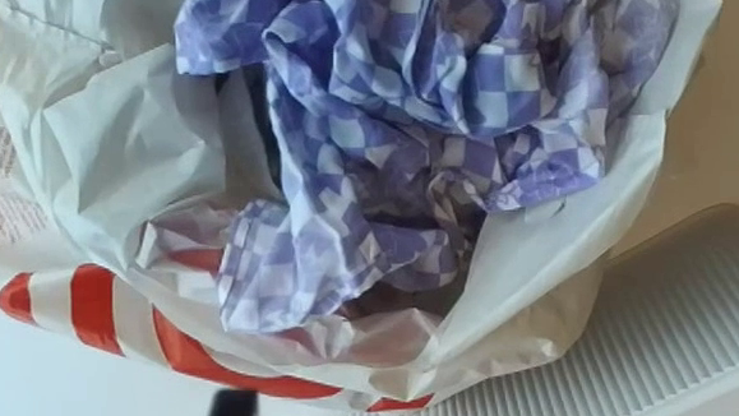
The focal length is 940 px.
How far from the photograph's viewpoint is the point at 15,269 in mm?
549

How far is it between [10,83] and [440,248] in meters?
0.23

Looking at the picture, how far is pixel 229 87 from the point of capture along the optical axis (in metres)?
0.45

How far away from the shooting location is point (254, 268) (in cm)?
43.1

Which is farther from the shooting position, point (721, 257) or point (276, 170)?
point (721, 257)

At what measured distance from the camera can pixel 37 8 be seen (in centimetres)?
45.1

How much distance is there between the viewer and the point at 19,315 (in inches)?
21.31

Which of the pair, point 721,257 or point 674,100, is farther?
point 721,257

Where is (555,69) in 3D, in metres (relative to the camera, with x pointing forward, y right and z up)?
(0.412, 0.079, 0.059)

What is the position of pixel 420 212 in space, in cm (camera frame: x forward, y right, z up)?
(43.4, 2.3, -0.2)

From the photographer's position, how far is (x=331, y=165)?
1.327ft

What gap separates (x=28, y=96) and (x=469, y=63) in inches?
8.69

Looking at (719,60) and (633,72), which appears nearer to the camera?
(633,72)

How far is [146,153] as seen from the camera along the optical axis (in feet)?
1.45

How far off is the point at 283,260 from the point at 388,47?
10.6 centimetres

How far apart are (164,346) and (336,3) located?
24.2 cm

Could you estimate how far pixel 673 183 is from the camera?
1.941 ft

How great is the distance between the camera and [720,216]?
0.59 m

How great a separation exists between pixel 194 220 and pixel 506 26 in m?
0.17

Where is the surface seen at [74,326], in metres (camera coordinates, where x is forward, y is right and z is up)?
(0.536, -0.172, -0.069)

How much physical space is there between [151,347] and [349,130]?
208 mm
